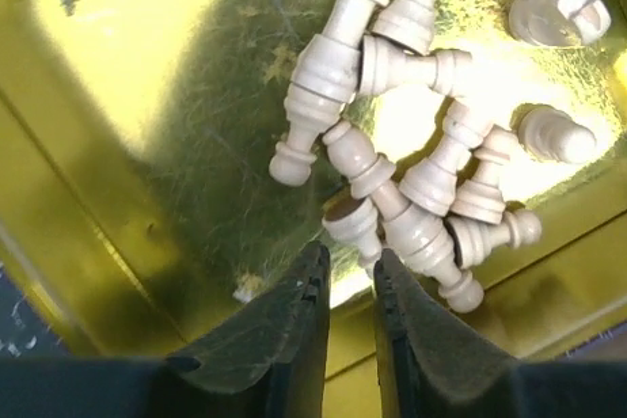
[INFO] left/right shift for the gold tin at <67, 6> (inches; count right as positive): -3
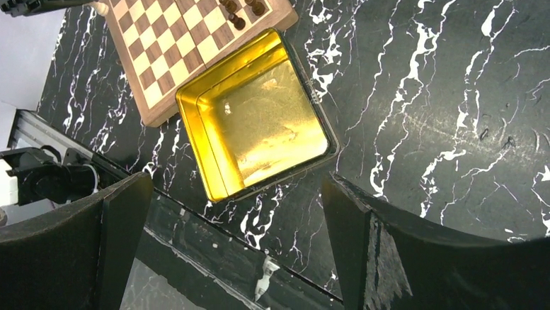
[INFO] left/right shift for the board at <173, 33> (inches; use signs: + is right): -4
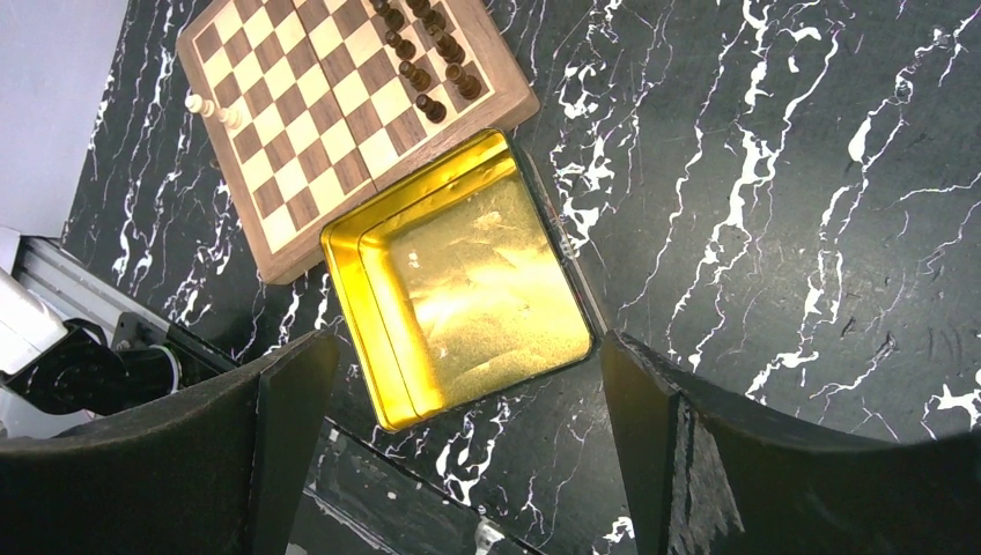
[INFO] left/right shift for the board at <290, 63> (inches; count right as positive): -7
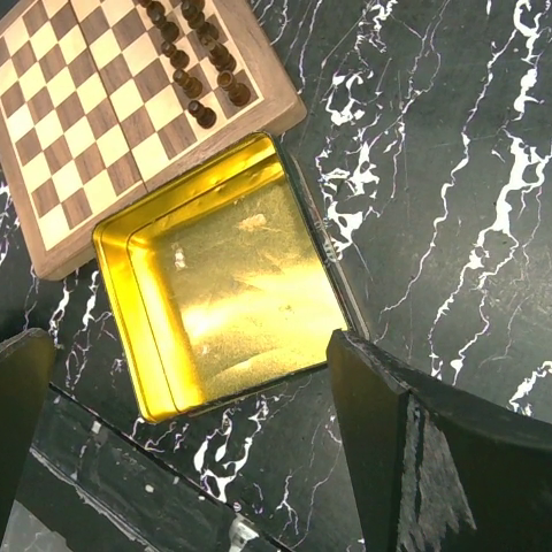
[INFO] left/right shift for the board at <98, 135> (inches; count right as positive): -4
